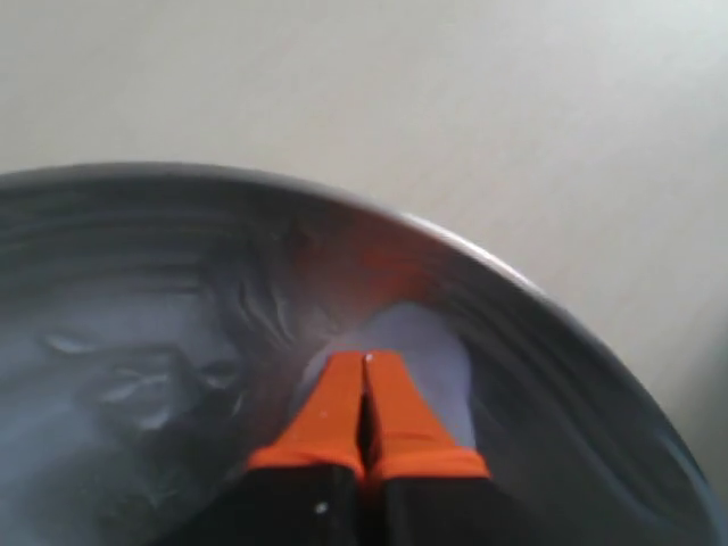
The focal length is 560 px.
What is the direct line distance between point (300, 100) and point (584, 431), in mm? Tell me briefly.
Straight-line distance, point (300, 100) to point (584, 431): 104 mm.

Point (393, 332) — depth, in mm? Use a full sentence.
In camera coordinates, point (393, 332) has a depth of 131 mm.

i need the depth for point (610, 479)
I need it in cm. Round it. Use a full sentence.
Point (610, 479) appears at a camera distance of 13 cm.

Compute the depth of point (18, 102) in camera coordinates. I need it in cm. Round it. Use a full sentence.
Point (18, 102) appears at a camera distance of 12 cm.

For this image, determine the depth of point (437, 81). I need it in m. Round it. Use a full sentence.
Seen from the camera, point (437, 81) lies at a depth of 0.14 m.

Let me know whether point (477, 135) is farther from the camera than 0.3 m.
no

